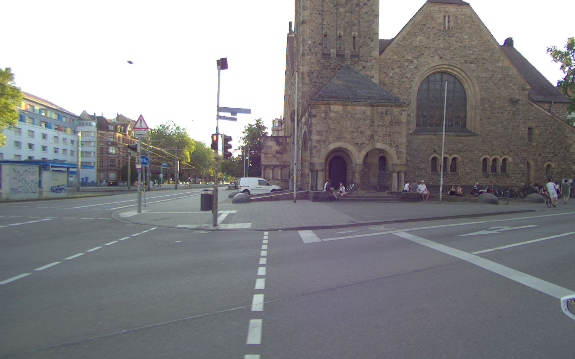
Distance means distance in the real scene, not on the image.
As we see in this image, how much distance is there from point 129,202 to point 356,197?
48.6 feet

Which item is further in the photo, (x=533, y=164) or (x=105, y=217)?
(x=533, y=164)

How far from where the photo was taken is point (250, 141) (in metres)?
49.3

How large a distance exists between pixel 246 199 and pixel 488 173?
82.0 ft

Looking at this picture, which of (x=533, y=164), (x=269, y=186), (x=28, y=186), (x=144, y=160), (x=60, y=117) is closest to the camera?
(x=144, y=160)

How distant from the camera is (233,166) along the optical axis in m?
54.7

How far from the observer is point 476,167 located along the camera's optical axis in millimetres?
29376

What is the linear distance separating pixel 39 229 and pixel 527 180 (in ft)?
130

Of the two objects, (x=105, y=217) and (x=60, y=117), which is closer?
(x=105, y=217)

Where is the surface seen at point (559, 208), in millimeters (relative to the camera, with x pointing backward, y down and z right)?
(-17129, 1507, 15687)

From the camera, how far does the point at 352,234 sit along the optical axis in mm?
8474

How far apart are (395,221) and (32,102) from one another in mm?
87005

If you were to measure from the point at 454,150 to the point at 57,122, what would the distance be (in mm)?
89995

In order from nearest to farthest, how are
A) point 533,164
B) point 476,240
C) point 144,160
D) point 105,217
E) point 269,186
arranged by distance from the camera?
point 476,240, point 105,217, point 144,160, point 269,186, point 533,164

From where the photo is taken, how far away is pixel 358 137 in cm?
2095

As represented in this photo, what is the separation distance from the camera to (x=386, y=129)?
69.4 ft

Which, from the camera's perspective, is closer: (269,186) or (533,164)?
(269,186)

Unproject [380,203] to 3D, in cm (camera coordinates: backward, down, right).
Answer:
(-1714, 120, 528)

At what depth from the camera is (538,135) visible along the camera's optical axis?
102 feet

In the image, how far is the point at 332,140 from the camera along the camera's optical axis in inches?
818

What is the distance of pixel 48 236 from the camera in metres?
7.67

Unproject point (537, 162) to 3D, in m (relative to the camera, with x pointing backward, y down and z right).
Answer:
(-31.07, -1.92, 26.11)

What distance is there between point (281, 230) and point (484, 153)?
2840 centimetres
